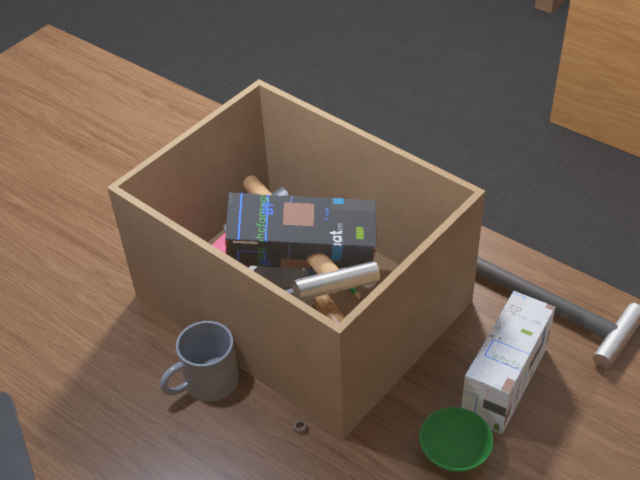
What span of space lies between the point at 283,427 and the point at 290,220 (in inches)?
10.76

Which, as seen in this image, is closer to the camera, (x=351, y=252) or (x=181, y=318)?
(x=351, y=252)

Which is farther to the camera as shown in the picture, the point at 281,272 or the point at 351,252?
the point at 281,272

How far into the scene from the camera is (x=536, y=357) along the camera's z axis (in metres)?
1.278

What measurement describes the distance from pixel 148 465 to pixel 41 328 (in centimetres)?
29.6

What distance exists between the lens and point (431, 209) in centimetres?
132.5

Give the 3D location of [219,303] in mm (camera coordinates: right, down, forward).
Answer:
(-132, 83, 1256)

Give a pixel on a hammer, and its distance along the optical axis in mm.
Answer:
[571,312], 1352 mm

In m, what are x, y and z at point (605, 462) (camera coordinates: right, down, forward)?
(0.360, 0.281, 1.209)

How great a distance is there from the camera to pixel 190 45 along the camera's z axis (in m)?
3.498

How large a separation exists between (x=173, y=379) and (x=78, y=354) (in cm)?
14.8

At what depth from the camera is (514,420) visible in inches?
49.50

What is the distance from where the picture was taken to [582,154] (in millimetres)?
3000

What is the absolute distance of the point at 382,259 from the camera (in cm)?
146.3

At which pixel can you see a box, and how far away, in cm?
[299,230], 124.0 cm

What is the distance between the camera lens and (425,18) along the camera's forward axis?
356.3 cm

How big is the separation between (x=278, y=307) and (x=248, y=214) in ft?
0.509

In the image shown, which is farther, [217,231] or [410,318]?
[217,231]

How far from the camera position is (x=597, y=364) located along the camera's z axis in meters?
1.311
